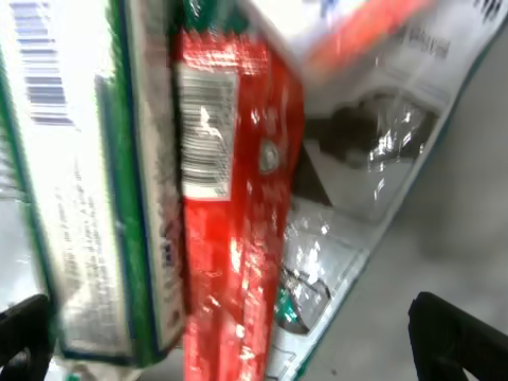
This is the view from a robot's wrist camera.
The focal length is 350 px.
### Operator question: how far should I jog the arm left/right and up/down to center on the red packet near <241, 107>?
3mm right, 55mm up

### Guess how far the red packet near <241, 107> is from the lens.
78mm

